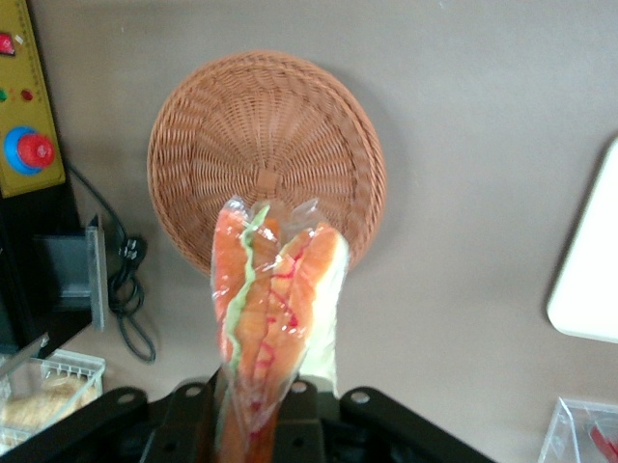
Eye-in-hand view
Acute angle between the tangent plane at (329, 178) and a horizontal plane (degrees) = 3
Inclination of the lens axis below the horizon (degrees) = 69
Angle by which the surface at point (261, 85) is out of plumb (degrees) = 40
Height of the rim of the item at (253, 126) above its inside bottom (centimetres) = 4
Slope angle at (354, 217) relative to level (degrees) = 52
